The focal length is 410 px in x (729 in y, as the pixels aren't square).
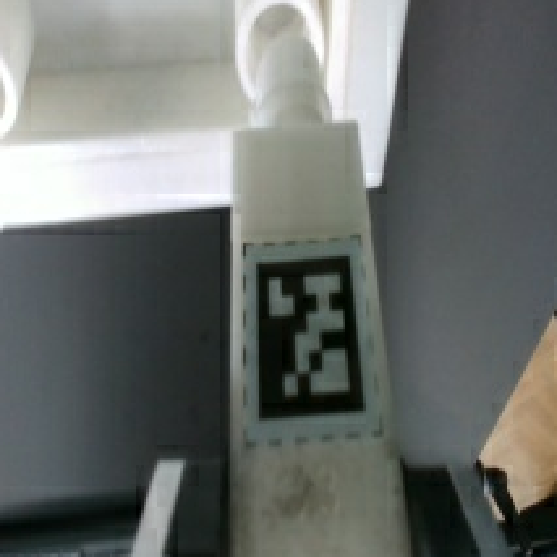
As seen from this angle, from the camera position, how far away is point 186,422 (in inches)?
14.07

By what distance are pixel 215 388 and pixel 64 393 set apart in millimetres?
114

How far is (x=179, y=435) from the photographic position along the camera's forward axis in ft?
1.21

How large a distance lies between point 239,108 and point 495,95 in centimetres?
13.2

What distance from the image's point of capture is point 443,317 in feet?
1.00

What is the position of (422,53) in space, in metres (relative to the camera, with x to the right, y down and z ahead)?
(0.068, -0.060, 0.195)

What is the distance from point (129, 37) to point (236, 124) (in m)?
0.05

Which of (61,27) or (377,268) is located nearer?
(61,27)

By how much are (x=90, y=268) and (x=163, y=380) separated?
0.286ft

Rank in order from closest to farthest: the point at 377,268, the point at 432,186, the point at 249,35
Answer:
the point at 249,35
the point at 432,186
the point at 377,268

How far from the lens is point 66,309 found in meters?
0.27

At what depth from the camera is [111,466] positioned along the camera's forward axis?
391 millimetres

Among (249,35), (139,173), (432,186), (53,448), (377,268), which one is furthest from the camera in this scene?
(53,448)

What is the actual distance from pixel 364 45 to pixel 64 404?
11.18 inches

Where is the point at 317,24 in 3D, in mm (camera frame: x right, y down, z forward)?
(14, -52, 150)

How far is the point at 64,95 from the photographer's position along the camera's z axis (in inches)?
7.03

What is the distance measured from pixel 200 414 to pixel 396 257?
7.15 inches

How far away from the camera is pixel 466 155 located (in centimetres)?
22.7

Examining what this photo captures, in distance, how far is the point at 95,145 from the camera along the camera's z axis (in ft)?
0.56

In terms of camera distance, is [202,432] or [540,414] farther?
[540,414]

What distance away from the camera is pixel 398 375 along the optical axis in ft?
1.12

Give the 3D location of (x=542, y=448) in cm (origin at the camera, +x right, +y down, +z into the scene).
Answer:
(150.4, 54.5, 233.4)

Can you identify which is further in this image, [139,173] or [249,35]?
[139,173]
